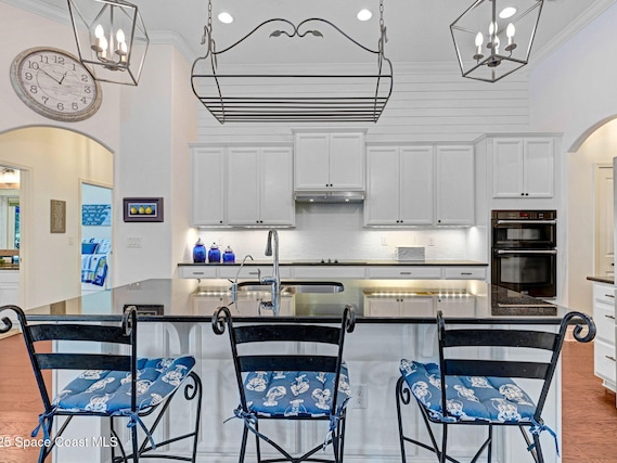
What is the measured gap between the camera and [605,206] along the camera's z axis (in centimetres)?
443

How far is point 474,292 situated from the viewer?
2.25 metres

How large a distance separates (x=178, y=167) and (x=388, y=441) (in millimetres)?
3719

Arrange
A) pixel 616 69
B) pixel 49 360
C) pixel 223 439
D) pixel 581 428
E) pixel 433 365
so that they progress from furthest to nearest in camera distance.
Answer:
pixel 616 69 → pixel 581 428 → pixel 223 439 → pixel 433 365 → pixel 49 360

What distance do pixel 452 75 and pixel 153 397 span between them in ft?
16.6

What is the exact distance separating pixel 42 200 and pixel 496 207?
569cm

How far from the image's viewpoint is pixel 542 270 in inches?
167

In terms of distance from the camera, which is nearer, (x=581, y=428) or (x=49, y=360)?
(x=49, y=360)

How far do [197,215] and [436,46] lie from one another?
11.7ft

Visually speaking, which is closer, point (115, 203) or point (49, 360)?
point (49, 360)

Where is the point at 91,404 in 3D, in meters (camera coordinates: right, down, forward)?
(-0.81, 0.65, 1.45)

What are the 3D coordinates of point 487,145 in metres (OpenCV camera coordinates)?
(2.06, -0.99, 4.37)

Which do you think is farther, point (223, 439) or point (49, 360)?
point (223, 439)

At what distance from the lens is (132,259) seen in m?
4.41

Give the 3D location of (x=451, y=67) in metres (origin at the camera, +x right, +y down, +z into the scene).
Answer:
(1.87, -2.13, 4.95)

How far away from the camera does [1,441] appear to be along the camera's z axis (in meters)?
2.36

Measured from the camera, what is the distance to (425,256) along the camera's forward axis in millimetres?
5038

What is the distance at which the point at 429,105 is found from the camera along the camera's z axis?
5001 millimetres

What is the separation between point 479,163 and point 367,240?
1671 mm

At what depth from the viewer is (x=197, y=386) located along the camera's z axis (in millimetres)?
1865

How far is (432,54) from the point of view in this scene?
4.74m

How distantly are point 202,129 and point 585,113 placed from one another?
4.45 meters

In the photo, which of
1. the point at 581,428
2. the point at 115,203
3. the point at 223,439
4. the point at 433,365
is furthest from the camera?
the point at 115,203
